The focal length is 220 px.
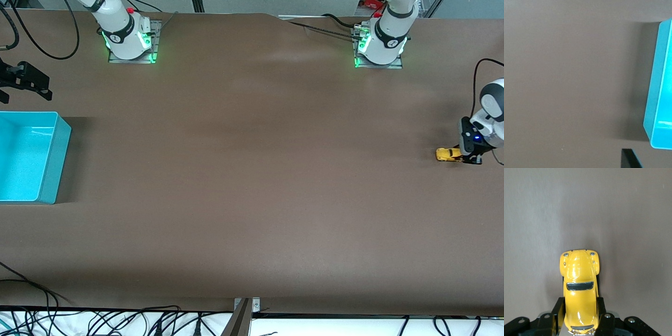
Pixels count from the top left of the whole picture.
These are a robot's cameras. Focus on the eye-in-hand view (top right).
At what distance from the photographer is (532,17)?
22.75 inches

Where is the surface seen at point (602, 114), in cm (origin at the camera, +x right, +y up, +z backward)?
(4.0, -8.6, -65.2)

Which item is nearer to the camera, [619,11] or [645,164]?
[619,11]

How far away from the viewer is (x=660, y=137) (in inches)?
24.50

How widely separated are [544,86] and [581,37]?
17.2 centimetres

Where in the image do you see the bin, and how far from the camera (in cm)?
(655,76), 59.6 cm

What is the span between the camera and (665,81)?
0.64 meters

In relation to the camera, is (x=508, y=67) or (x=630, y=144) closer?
(x=508, y=67)

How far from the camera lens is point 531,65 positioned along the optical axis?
0.61 metres

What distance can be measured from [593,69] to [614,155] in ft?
0.88

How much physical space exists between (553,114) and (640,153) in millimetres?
284

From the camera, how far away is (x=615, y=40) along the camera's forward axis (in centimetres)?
60.4

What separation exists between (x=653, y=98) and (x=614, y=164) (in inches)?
9.73

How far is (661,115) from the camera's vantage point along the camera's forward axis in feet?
2.17

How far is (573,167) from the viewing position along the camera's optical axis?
688 millimetres

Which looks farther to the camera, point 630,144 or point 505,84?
point 630,144

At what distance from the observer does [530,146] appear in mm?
666

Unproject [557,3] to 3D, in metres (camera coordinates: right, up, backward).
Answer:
(-0.080, 0.212, -0.573)
